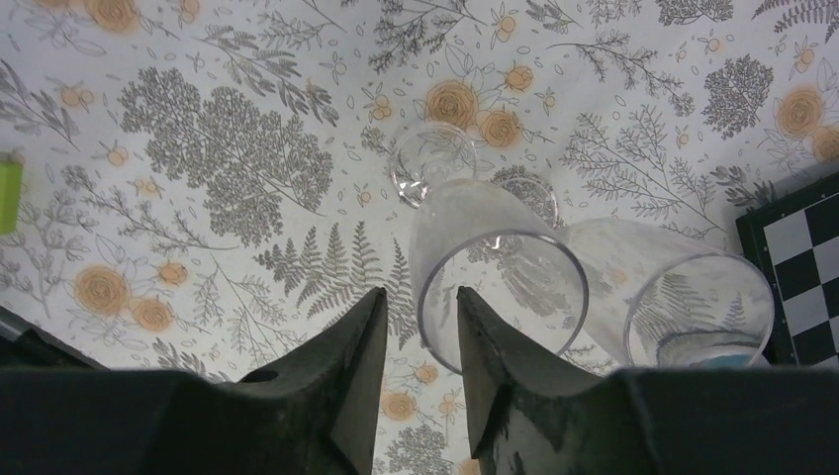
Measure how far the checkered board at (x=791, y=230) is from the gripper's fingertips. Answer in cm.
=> Around 35.8 cm
